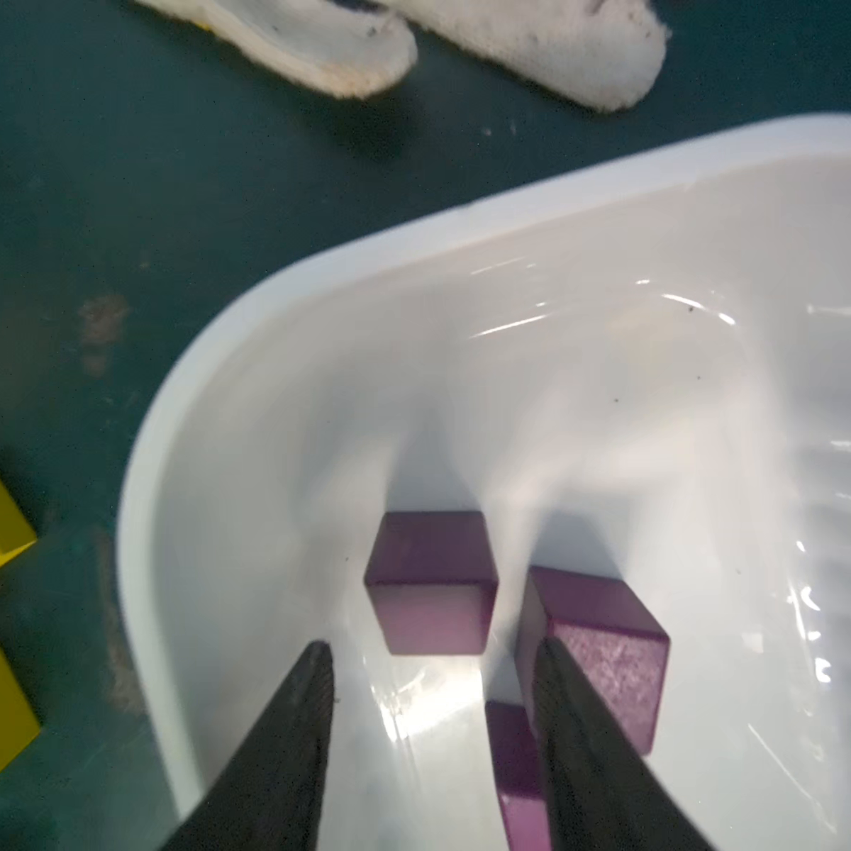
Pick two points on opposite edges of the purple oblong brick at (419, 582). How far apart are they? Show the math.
True size: about 2.8 cm
Edges: (364, 582), (497, 582)
Size in pixels = 497 - 364 = 133 px
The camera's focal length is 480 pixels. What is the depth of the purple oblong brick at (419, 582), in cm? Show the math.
Distance from the camera = focal length * true size / size in pixels = 480 * 2.8 / 133 = 10.1 cm
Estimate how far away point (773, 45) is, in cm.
12.9
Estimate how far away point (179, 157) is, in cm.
13.5
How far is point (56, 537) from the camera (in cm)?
14.4
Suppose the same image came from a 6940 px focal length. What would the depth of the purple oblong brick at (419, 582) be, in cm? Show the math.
Distance from the camera = focal length * true size / size in pixels = 6940 * 2.8 / 133 = 146.1 cm
